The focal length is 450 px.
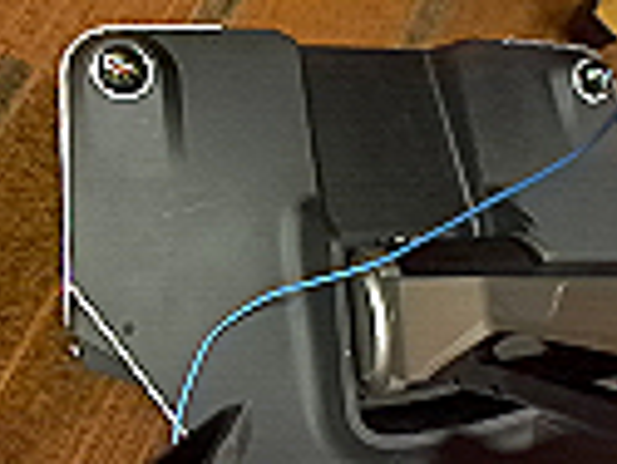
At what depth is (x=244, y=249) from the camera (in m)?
0.41

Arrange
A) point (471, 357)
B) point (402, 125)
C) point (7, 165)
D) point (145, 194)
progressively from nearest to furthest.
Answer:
1. point (471, 357)
2. point (145, 194)
3. point (402, 125)
4. point (7, 165)

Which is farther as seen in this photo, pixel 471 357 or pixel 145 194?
pixel 145 194

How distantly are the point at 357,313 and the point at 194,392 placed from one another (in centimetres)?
15.6

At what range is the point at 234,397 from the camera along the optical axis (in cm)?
38.0

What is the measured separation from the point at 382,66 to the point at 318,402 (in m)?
0.38

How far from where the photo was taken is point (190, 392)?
377mm

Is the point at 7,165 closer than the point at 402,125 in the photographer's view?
No

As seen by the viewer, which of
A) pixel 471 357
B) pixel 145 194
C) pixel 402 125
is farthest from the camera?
pixel 402 125

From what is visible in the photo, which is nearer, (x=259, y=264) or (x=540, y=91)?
(x=259, y=264)

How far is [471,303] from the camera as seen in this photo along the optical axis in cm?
32.7

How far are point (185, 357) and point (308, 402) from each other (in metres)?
0.11

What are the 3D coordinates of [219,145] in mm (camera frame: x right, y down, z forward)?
(-85, -83, 428)

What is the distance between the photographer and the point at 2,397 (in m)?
0.62

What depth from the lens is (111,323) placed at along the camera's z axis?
381 millimetres

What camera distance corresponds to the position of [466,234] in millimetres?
492

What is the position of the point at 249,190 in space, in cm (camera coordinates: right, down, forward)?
(-5.6, -4.0, 42.3)

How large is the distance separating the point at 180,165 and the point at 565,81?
1.540ft

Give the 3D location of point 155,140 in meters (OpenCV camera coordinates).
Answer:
(-0.142, -0.085, 0.415)

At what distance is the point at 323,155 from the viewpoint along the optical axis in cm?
47.9

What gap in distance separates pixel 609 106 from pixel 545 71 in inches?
3.75

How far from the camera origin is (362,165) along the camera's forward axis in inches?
19.12

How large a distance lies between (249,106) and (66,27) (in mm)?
426
